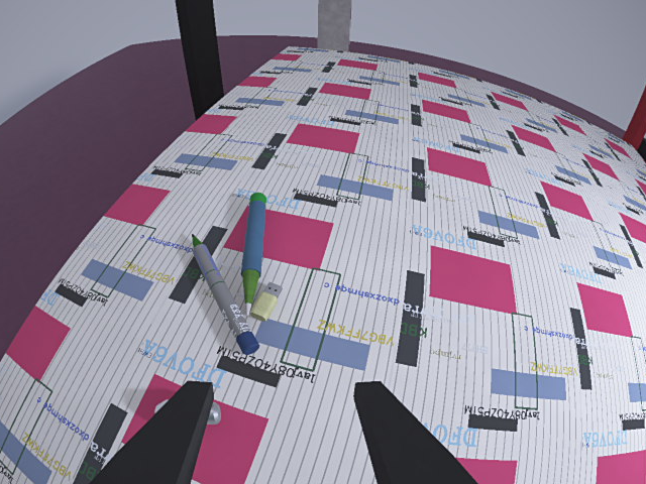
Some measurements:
How far into the scene is pixel (252, 245), counting from the camera? Answer in a sentence.

The distance from the camera to pixel (252, 245) is 270 mm.

What is the distance between the camera and the USB stick at (266, 301)? Answer in a sentence.

The distance between the camera and the USB stick at (266, 301) comes out to 242 mm.

Tell me the distance between the marker at (253, 247) and the USB stick at (266, 301). Answer in a sentence.

The segment joining the marker at (253, 247) and the USB stick at (266, 301) has a length of 53 mm.

From where this photo was taken, how far away is pixel (339, 37)? Answer in a sentence.

Pixel (339, 37) appears at a camera distance of 1636 mm.

Need to know if pixel (546, 459) is further from the camera than pixel (38, 219).

no

Less than 500 mm between the lens and the marker at (253, 247)?

yes

